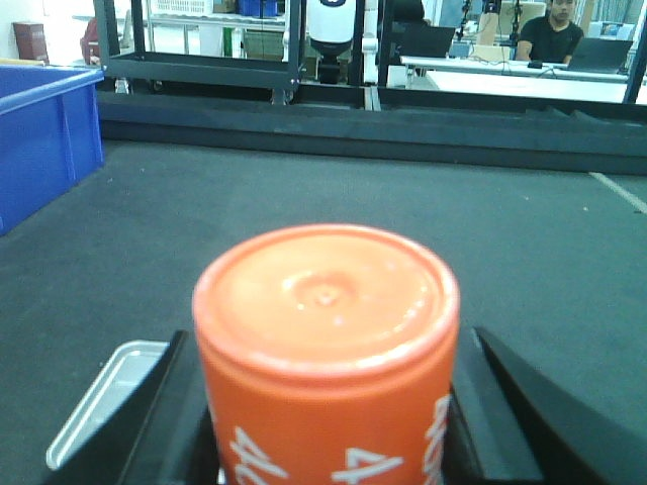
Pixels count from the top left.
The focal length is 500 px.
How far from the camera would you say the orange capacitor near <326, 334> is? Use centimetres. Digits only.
7.3
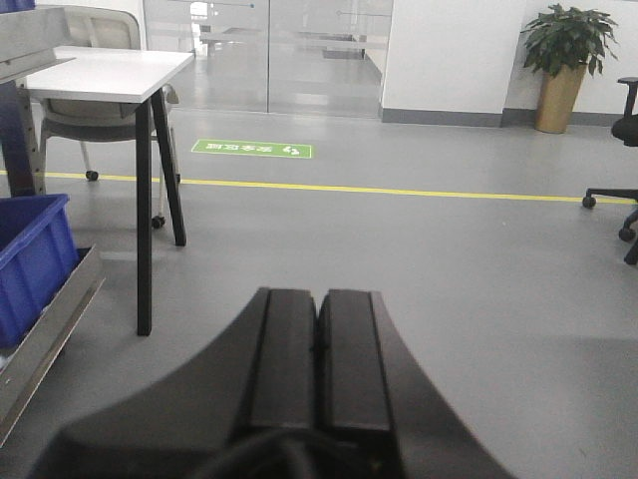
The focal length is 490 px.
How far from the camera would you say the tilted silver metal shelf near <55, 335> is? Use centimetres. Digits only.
97.9
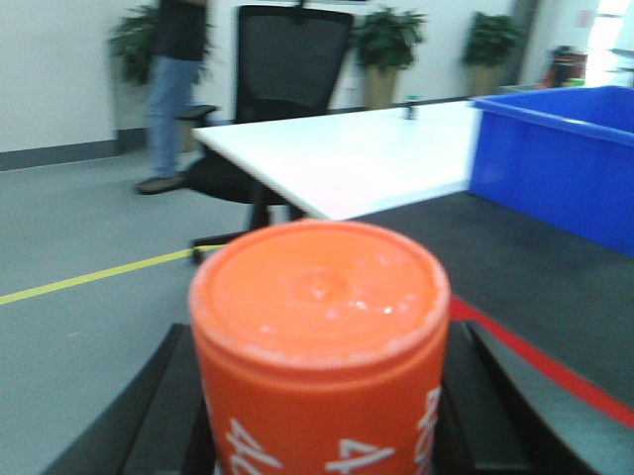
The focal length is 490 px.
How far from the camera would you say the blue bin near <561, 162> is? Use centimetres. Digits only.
71.6
